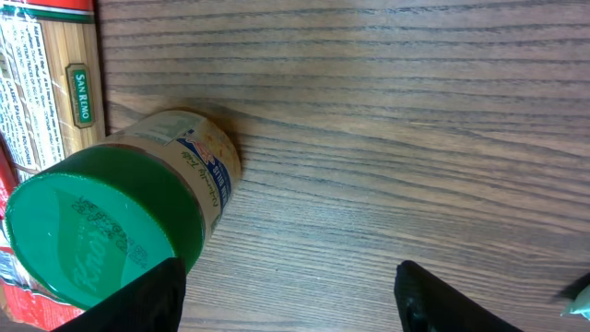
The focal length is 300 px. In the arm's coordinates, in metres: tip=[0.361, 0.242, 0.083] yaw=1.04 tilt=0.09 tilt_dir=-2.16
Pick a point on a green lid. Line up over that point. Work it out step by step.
Green lid: pixel (103, 215)
Spot straight below the gripper: (307, 163)
Gap right in the image ≈ -0.064 m
Gap up in the image ≈ 0.014 m, ignoring height (the point only appears below the landing spot because of the viewpoint)
Image right, in the arm's axes = (cos(yaw), sin(yaw)) = (cos(1.04), sin(1.04)) = (0.506, 0.862)
Image up, in the arm's axes = (-sin(yaw), cos(yaw)) = (-0.862, 0.506)
Move = gap right · image right + gap up · image up = -0.064 · (0.506, 0.862) + 0.014 · (-0.862, 0.506) = (-0.044, -0.048) m
Target = tip + move = (0.361, 0.242) + (-0.044, -0.048) = (0.317, 0.194) m
Length of the move = √((-0.044)² + (-0.048)²) = 0.065 m
Lined up before the move (within 0.02 m)? 0.065 ≥ 0.02, so no
